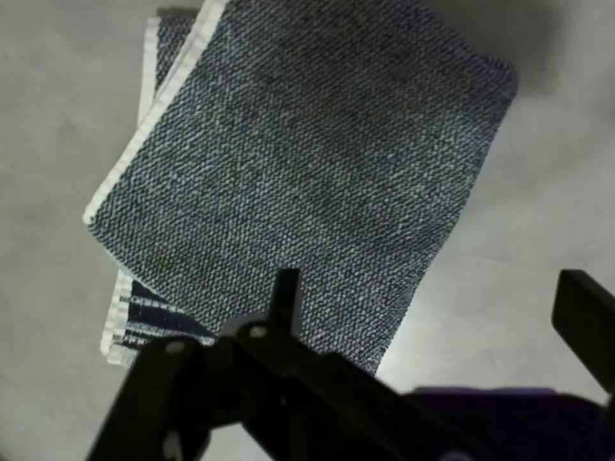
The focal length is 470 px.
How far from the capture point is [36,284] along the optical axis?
365 mm

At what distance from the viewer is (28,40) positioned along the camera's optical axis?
331 mm

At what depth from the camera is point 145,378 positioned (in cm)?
10.0

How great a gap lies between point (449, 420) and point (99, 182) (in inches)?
12.48

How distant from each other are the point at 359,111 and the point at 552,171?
139mm

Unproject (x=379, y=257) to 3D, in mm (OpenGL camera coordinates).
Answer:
(46, -17, -297)

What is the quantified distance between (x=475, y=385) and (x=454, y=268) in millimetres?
90

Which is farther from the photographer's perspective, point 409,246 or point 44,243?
point 44,243

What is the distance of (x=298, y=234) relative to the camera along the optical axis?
0.297m

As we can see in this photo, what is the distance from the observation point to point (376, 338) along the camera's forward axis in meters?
0.307

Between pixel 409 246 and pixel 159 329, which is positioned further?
pixel 159 329

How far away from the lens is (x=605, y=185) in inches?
11.82

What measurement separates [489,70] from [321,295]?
0.562 ft

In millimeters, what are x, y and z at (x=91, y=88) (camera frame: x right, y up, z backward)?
(-145, 96, -331)

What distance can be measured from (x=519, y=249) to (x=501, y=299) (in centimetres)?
3.8

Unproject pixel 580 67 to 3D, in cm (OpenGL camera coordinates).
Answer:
(17.5, 10.5, -29.0)

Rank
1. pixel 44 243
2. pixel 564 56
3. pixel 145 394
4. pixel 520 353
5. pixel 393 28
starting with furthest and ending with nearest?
1. pixel 44 243
2. pixel 520 353
3. pixel 564 56
4. pixel 393 28
5. pixel 145 394

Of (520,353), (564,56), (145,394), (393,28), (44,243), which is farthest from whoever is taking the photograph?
(44,243)

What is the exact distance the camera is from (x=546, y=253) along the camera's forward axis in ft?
1.024

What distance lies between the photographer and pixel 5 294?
370 millimetres

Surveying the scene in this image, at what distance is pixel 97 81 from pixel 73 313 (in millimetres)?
169

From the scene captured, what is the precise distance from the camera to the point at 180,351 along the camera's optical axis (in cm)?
10.8

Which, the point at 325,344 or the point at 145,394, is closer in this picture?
the point at 145,394
